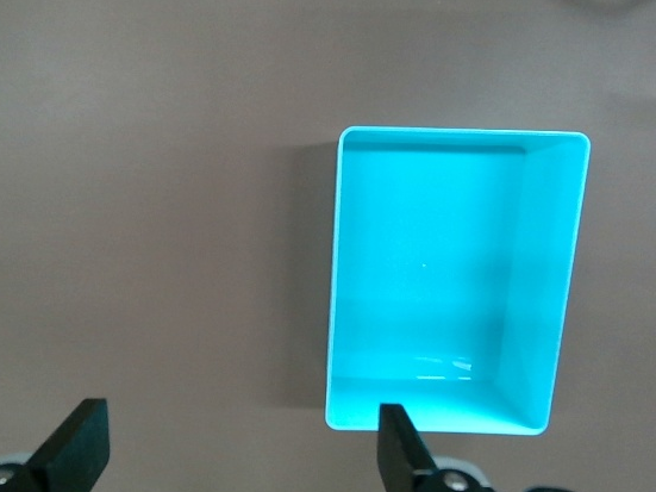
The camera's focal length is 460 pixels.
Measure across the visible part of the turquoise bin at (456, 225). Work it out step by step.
Actual span ≈ 25.1 cm
Edges: (333, 275), (568, 286)
Span in the image = √((568 - 333)² + (286 - 275)²) = 235 px
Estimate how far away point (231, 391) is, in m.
0.599
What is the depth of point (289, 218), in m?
0.554
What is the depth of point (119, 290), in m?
0.575
